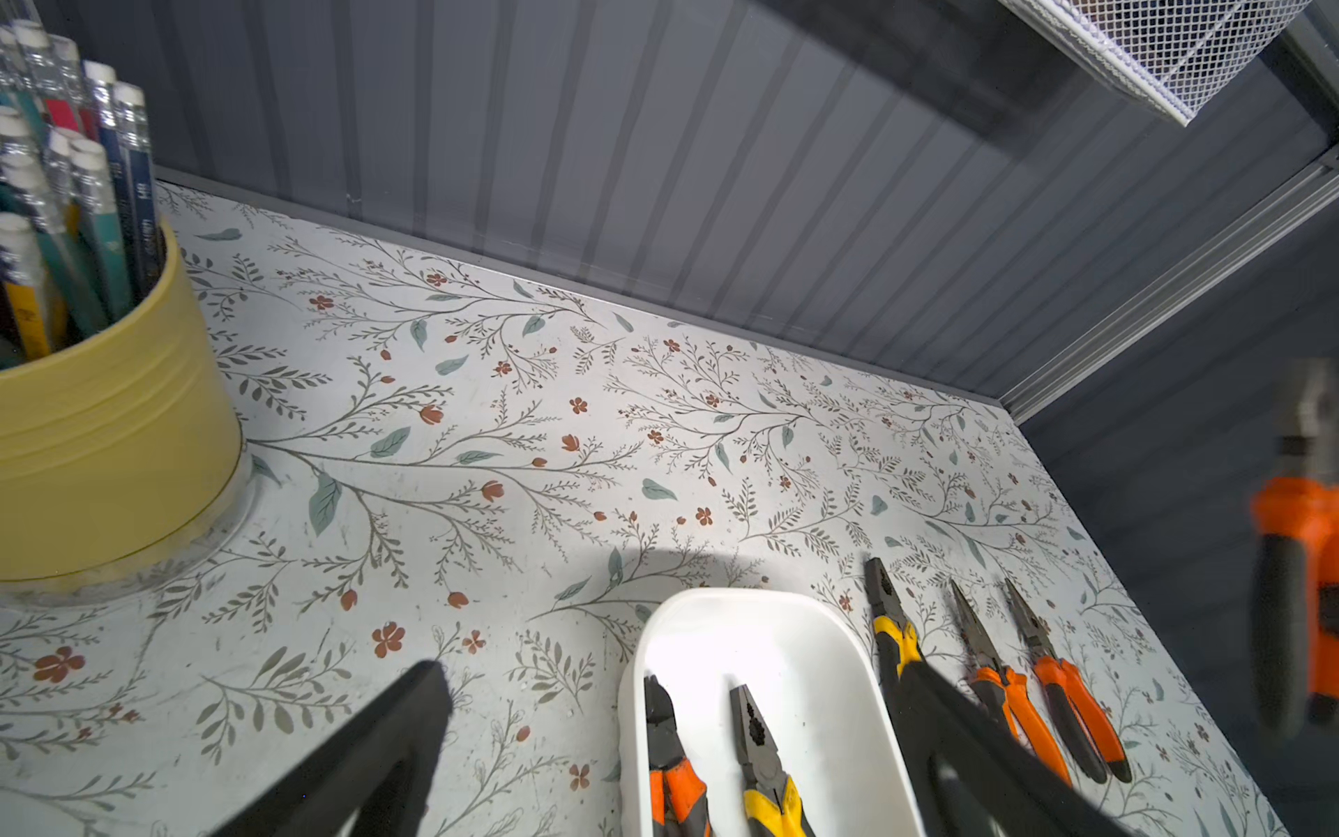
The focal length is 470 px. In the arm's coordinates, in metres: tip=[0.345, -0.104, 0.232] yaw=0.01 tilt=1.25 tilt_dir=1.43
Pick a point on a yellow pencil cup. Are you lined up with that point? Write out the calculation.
Yellow pencil cup: pixel (123, 455)
Spot straight below the gripper: (497, 807)
Error right in the image ~ -0.173 m
Error up in the image ~ 0.083 m
Image right, in the arm's axes = (cos(yaw), sin(yaw)) = (cos(0.01), sin(0.01)) = (1.000, 0.010)
Image up, in the arm's axes = (-sin(yaw), cos(yaw)) = (-0.010, 1.000)
Move = error right * image right + error up * image up = -0.173 * (1.000, 0.010) + 0.083 * (-0.010, 1.000) = (-0.174, 0.081) m
Target = tip + move = (0.345, -0.104) + (-0.174, 0.081) = (0.171, -0.023) m
Length of the move = sqrt((-0.174)**2 + 0.081**2) = 0.192 m
Lined up (within 0.02 m)? 0.192 >= 0.02, so no
